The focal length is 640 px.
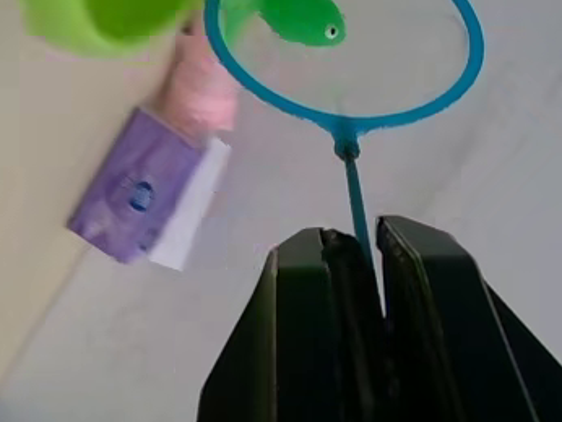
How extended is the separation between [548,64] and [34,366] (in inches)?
22.46

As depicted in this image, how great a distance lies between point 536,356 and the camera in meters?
0.065

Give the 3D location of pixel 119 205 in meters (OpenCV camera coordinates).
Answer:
(-0.130, -0.004, 0.513)

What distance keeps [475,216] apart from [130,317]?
0.342 m

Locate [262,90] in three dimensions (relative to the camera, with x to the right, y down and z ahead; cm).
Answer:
(-0.5, -3.1, 16.3)

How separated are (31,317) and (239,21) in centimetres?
50.4

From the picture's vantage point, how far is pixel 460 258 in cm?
7.3

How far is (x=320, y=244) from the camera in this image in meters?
0.083

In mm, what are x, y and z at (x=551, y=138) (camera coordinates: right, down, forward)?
(245, -65, 577)

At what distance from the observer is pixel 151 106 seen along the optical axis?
526mm

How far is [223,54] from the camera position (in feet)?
0.513

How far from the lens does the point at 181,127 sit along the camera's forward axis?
53.4 cm

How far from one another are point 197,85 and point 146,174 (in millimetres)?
83

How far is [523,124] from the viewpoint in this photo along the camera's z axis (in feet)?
1.895

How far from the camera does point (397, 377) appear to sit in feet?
0.220

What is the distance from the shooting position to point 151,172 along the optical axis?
513 millimetres

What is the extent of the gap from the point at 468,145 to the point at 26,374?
48.6 cm

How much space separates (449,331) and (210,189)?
0.530 m
